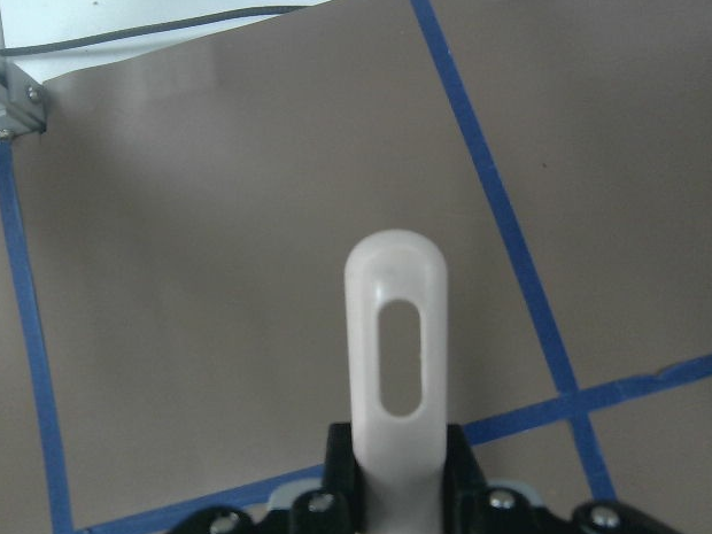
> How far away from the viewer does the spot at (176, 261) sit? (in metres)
0.270 metres.
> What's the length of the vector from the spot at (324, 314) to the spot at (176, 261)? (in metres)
0.081 metres.
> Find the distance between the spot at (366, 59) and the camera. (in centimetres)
28.3 centimetres.
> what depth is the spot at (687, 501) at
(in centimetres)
22.9 centimetres.
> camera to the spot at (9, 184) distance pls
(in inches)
11.2 inches.
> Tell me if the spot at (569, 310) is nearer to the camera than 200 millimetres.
No.
